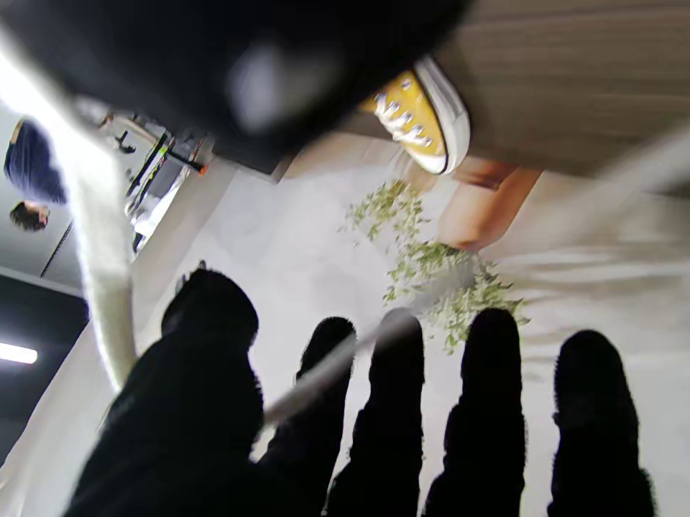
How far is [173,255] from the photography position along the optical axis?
740mm

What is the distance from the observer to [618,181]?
1.083ft

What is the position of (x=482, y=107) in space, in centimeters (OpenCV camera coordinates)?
(13.3, -14.4, 37.4)

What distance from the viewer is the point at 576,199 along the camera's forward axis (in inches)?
13.72

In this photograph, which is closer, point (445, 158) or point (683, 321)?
point (683, 321)

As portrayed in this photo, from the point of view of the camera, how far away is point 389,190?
0.499m

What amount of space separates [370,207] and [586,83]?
27.7 centimetres

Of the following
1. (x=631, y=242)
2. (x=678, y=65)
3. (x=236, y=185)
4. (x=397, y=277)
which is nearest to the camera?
(x=678, y=65)

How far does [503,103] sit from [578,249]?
147mm

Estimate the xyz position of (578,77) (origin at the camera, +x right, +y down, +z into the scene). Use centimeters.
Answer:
(16.8, -13.0, 27.6)

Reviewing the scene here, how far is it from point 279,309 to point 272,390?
4.25 inches

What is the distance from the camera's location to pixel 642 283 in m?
0.290

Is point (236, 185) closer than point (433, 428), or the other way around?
point (433, 428)

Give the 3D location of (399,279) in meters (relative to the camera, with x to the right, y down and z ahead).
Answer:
(0.063, 0.025, 0.442)

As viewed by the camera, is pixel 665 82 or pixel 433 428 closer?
pixel 665 82

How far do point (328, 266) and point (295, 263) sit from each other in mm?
61

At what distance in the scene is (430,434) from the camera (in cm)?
36.0

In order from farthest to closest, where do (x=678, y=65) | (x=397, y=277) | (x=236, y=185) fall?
(x=236, y=185) > (x=397, y=277) > (x=678, y=65)

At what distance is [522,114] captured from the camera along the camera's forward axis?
34.7cm

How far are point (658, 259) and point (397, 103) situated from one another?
25.3 centimetres

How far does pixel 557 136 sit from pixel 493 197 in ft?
0.280

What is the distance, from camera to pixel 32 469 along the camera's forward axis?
0.755m

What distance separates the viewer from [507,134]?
1.253 feet
